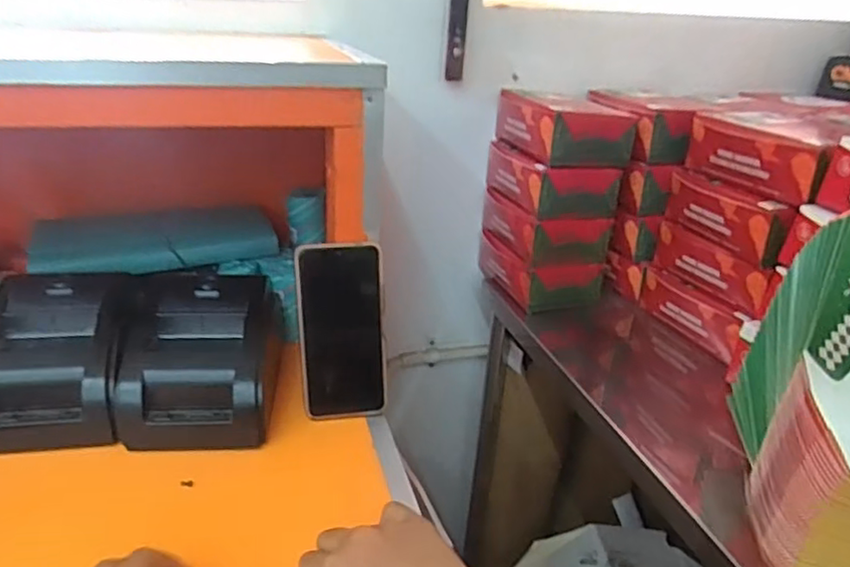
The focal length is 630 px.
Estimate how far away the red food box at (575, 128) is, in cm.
81.7
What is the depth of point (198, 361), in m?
0.554
